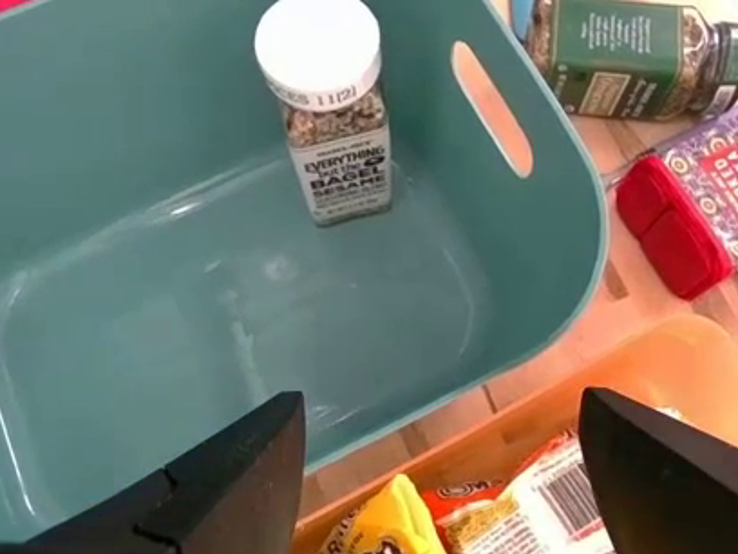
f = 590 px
Question: What is the fingertip distance to the teal bin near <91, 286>?
Answer: 25.4 cm

Question: What forward distance along the tool axis separates the fingertips from the herb jar near <317, 35>?
Answer: 13.5 cm

Question: If I want the fingers aimed exactly at the herb jar near <317, 35>, how do I shift them without going forward?
Answer: 4.0 cm left, 7.8 cm up

